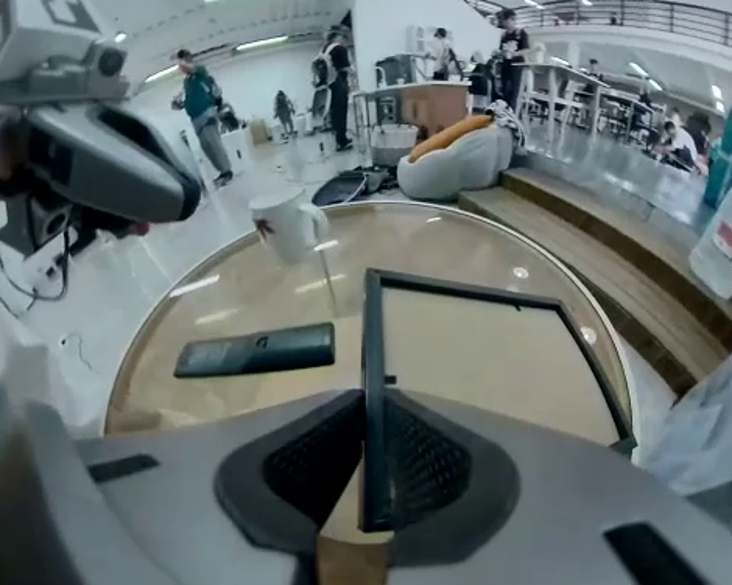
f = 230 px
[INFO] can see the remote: Yes.
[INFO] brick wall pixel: No brick wall in view.
